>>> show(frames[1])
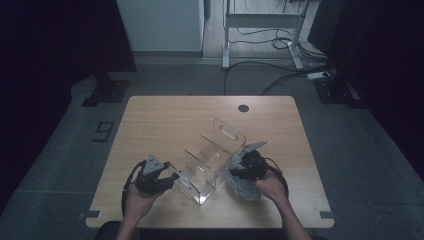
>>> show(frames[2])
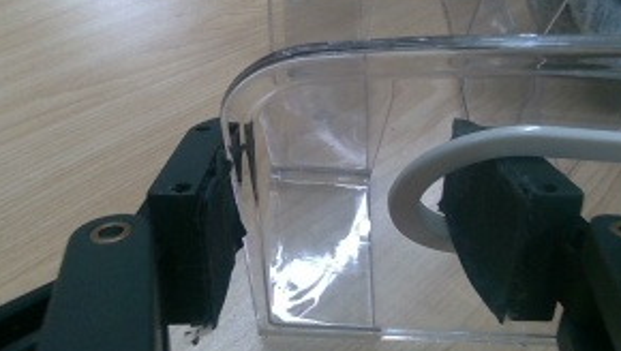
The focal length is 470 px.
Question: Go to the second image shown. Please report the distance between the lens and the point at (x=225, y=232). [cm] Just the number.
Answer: 9.1

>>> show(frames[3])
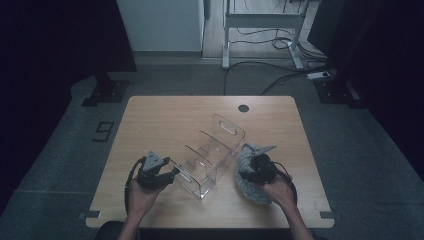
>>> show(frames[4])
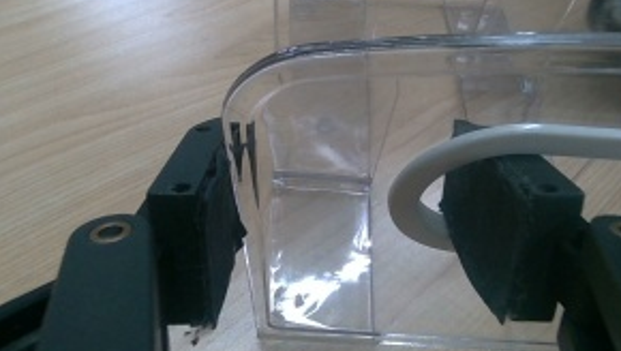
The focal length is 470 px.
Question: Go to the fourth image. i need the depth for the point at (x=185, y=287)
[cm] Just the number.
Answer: 8.4

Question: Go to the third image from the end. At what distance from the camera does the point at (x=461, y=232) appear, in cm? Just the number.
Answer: 10.1

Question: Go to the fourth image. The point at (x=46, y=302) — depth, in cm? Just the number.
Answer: 7.3

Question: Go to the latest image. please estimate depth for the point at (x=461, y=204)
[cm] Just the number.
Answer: 10.1

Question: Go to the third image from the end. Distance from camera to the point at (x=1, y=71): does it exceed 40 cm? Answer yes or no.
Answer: No.

